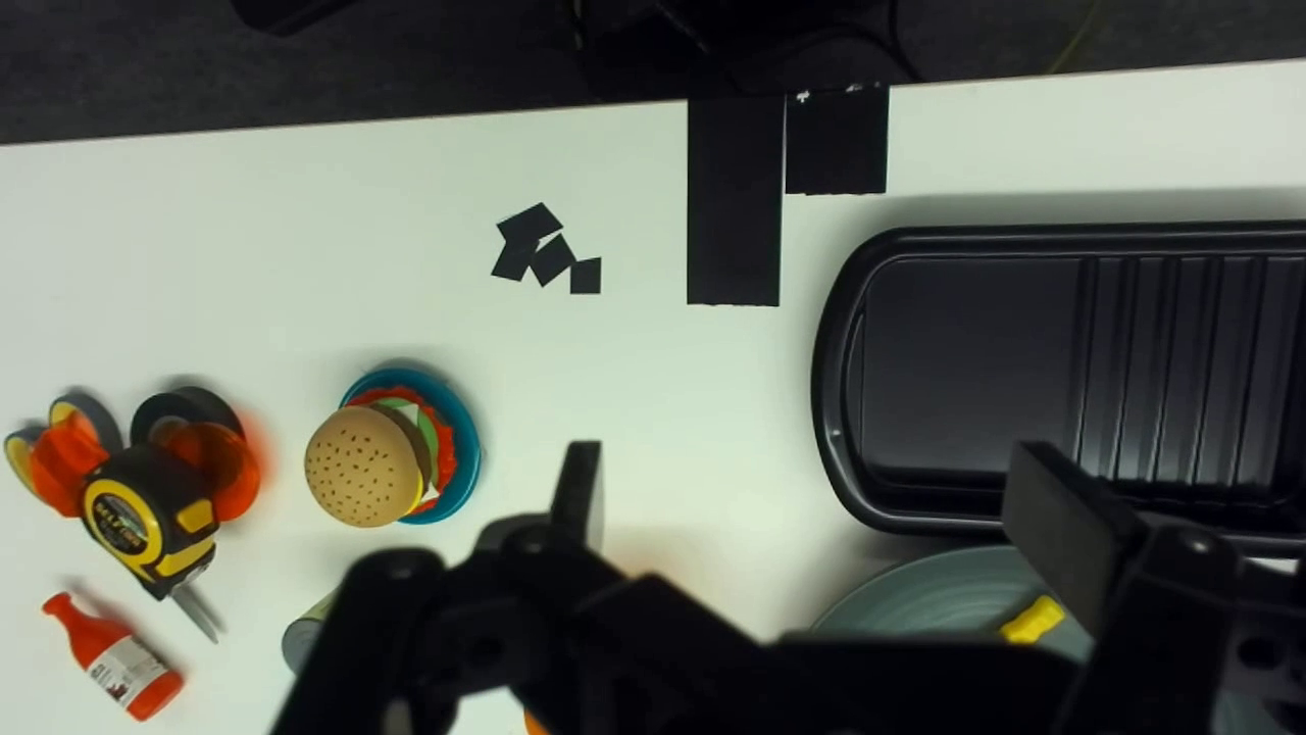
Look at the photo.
(1) How far should the jaws open to grab the toy burger at 392,455 (m)? Roughly is fine.
Solution: about 0.09 m
